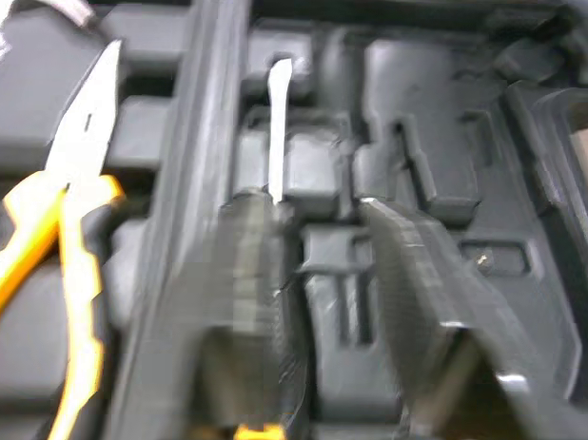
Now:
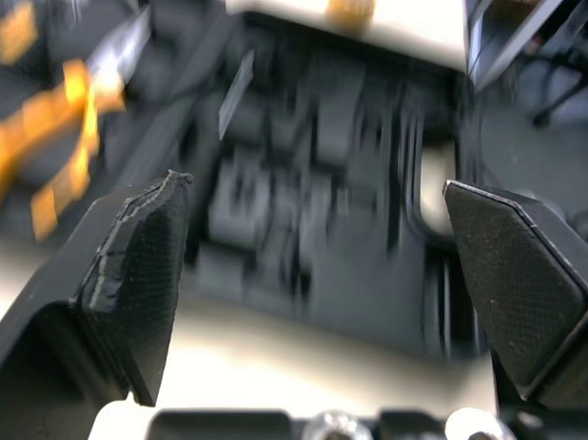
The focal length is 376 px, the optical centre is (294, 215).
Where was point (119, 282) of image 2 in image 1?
on the gripper
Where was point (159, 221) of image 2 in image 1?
on the gripper
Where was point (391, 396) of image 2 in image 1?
out of view
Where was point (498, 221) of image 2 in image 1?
on the gripper
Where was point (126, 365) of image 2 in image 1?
on the gripper
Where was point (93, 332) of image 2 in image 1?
on the gripper
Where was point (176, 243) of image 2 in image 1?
on the gripper
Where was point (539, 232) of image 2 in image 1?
on the gripper
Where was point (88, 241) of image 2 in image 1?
on the gripper
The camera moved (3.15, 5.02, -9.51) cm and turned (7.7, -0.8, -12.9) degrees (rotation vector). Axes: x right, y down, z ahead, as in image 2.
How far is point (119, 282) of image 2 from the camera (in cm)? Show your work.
In image 1: it moves with the camera, so can't triangulate
Depth by eye ~ 5.7 cm
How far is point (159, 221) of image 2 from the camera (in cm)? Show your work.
In image 1: it moves with the camera, so can't triangulate
Depth by eye ~ 7.3 cm
